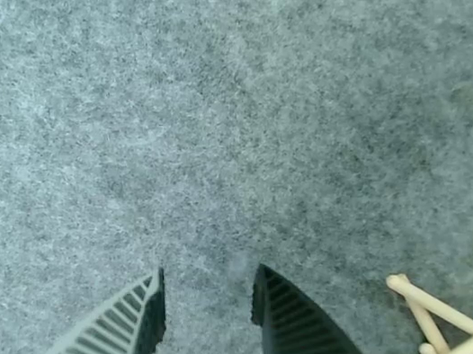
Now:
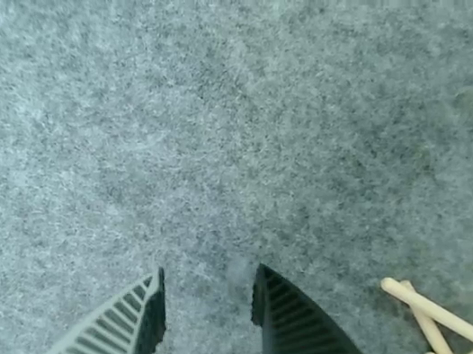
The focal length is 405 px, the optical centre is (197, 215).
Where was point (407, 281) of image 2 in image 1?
[403, 274]
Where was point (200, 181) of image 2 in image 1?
[199, 175]
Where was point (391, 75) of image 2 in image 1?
[389, 70]
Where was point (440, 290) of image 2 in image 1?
[435, 283]
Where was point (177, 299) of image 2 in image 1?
[177, 292]
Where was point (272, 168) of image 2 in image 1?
[270, 163]
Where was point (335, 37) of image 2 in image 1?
[334, 32]
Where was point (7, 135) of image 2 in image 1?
[10, 130]
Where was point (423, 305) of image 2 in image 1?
[418, 297]
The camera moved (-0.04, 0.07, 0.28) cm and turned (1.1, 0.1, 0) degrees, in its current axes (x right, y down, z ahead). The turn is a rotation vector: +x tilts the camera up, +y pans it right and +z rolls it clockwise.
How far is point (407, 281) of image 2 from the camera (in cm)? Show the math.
In image 1: (403, 274)
Lens distortion: small
With the camera's turn undone = (403, 274) rotated by (-1.1, -0.1, 0) degrees = (403, 282)
Parallax in x = 403 - 407 = -4 px, too small to triangulate
Depth ≈ 16.4 cm
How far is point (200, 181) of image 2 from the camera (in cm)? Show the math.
In image 1: (199, 175)
Lens distortion: small
With the camera's turn undone = (199, 175) rotated by (-1.1, -0.1, 0) degrees = (198, 183)
Parallax in x = 198 - 200 = -2 px, too small to triangulate
Depth ≈ 16.0 cm
